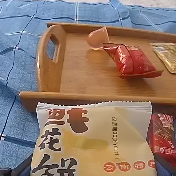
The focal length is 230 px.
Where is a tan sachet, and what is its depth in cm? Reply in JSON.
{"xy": [175, 58], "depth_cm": 39.2}
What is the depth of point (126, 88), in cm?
31.0
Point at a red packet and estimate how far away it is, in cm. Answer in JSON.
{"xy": [131, 60], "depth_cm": 30.9}
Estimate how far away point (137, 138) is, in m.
0.147
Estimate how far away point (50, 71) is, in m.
0.292
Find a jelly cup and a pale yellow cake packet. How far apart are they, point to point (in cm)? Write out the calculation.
Jelly cup: pixel (96, 39), depth: about 37.2 cm
Pale yellow cake packet: pixel (92, 154), depth: about 13.4 cm
Difference in the image plane: about 13.4 cm
Depth difference = 37.2 - 13.4 = 23.8 cm
Distance = sqrt(difference in the image plane^2 + depth difference^2) = sqrt(13.4^2 + 23.8^2) = 27.3 cm
